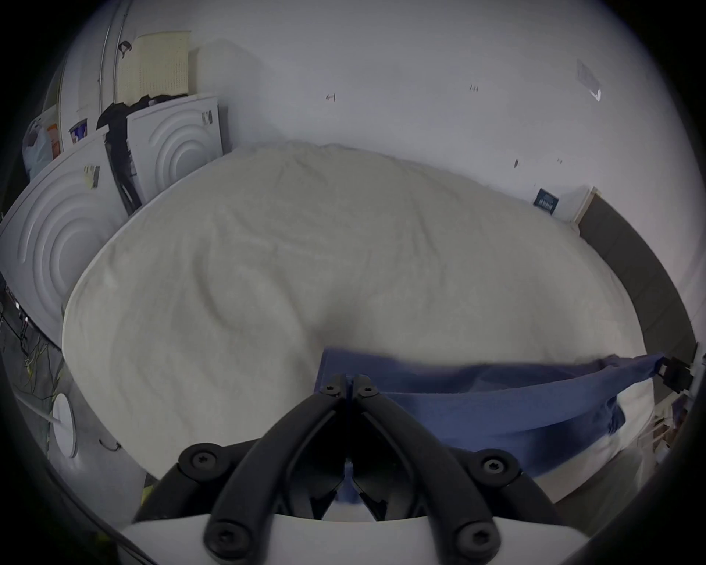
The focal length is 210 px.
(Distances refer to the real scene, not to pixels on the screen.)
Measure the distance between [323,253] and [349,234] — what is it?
0.226 ft

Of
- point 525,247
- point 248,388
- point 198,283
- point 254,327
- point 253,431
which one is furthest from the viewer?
point 525,247

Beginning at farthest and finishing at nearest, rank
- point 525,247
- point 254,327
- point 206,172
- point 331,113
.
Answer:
1. point 331,113
2. point 206,172
3. point 525,247
4. point 254,327

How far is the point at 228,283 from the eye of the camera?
0.265 meters

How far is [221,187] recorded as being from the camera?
46.1 centimetres

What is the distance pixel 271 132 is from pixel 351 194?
86.4 centimetres

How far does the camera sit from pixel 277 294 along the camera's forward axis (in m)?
0.263

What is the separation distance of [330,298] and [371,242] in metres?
0.139

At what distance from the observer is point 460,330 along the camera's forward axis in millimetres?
262

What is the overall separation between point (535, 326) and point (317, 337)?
373 mm

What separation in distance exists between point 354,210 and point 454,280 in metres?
0.245

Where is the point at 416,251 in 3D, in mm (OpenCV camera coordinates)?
(112, -57, 358)

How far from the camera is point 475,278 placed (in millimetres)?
334

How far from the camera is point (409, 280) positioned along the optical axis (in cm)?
30.9

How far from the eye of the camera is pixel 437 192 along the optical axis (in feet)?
1.914

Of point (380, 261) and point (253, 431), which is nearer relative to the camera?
point (253, 431)

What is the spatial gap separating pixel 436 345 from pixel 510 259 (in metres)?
0.327

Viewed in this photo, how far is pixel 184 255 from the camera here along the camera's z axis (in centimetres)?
28.7

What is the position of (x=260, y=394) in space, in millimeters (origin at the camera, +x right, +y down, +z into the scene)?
(-95, 113, 182)

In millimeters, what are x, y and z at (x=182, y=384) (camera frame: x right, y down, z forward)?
(-192, 113, 167)

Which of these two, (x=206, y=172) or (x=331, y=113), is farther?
(x=331, y=113)

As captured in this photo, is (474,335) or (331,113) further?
(331,113)

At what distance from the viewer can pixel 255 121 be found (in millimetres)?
846
